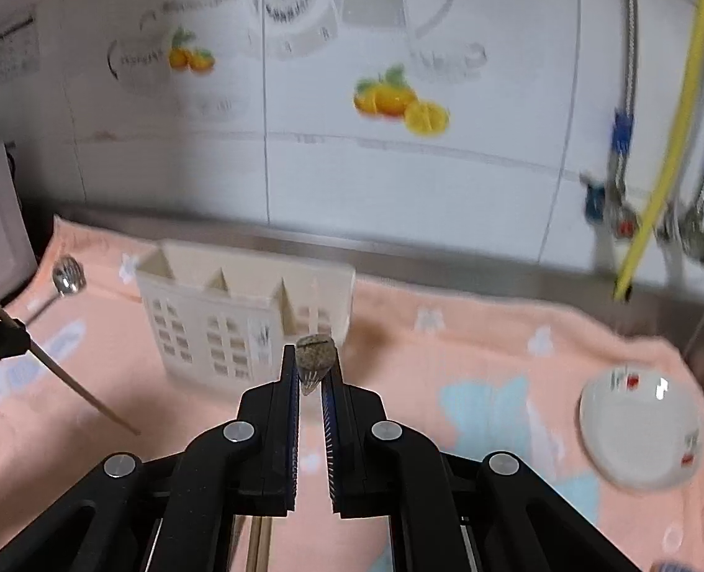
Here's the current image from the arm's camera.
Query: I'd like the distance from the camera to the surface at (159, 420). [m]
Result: Around 0.331 meters
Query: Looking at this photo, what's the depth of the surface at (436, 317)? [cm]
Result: Around 43.9 centimeters
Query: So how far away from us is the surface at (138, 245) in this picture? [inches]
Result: Around 18.6 inches
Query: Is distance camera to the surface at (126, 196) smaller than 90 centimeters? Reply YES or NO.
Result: YES
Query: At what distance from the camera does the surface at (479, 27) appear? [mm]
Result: Around 293 millimeters
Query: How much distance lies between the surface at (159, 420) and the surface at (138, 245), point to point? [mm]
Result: Around 262 millimeters
